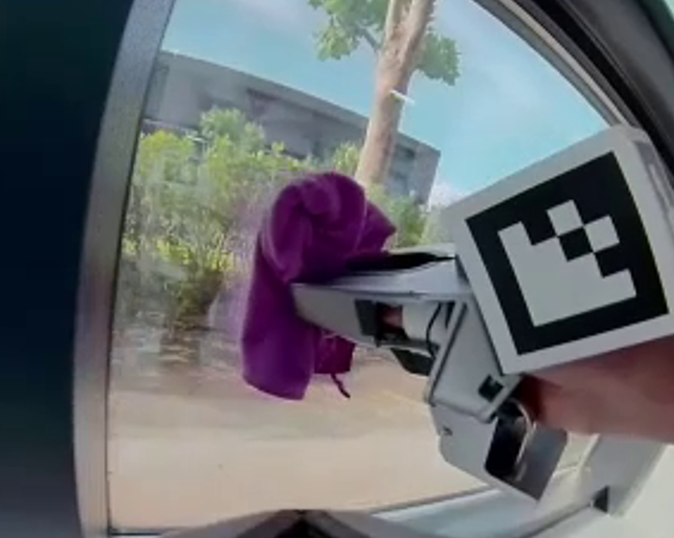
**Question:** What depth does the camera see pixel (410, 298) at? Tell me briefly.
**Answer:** The depth of pixel (410, 298) is 6.1 inches.

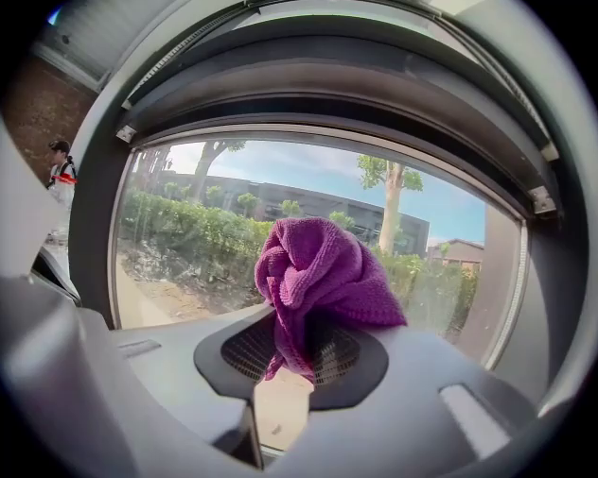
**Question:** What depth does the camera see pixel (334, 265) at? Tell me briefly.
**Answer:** The depth of pixel (334, 265) is 3.2 inches.

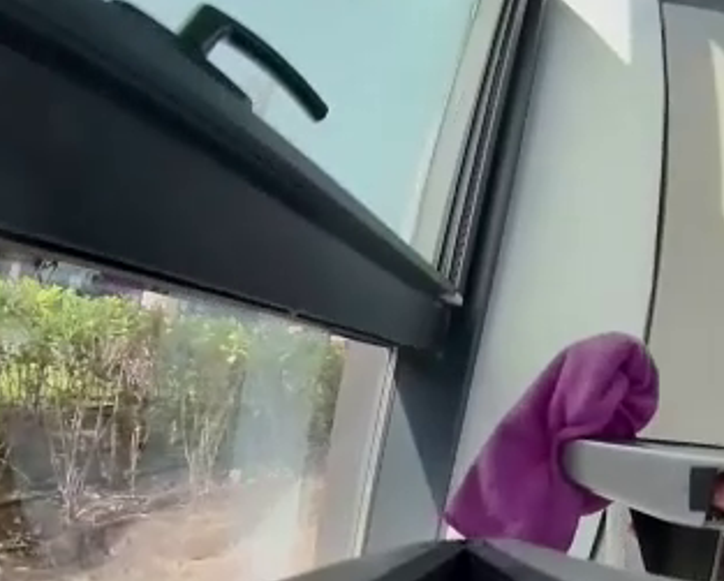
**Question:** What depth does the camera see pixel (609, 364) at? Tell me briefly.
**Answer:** The depth of pixel (609, 364) is 5.7 inches.

